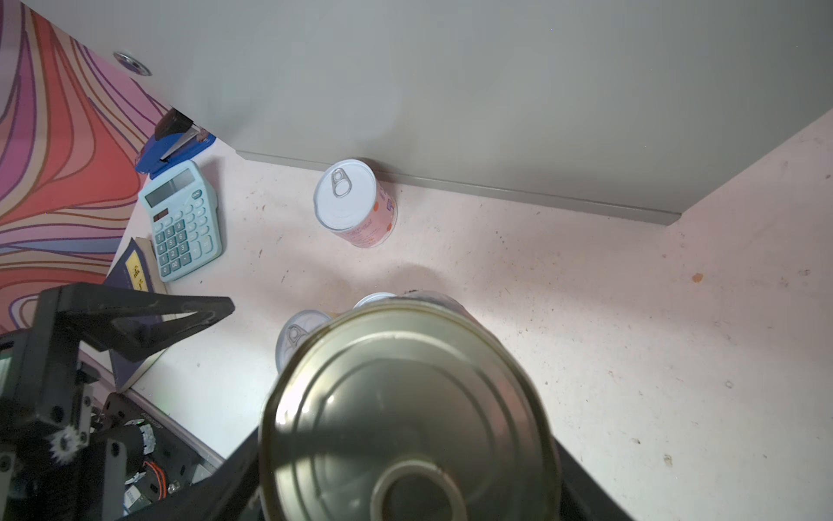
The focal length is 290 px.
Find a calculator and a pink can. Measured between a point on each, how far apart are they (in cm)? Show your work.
Calculator: pixel (178, 198), depth ≈ 45.0 cm
Pink can: pixel (354, 205), depth ≈ 29.7 cm
Offset in the image plane ≈ 29.7 cm
Depth offset = 45.0 − 29.7 = 15.3 cm
Straight-line distance = √(offset in the image plane² + depth offset²) = √(29.7² + 15.3²) = 33.4 cm
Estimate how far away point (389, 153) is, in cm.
29.3
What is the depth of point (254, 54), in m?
0.213
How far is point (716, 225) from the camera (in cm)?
24.3
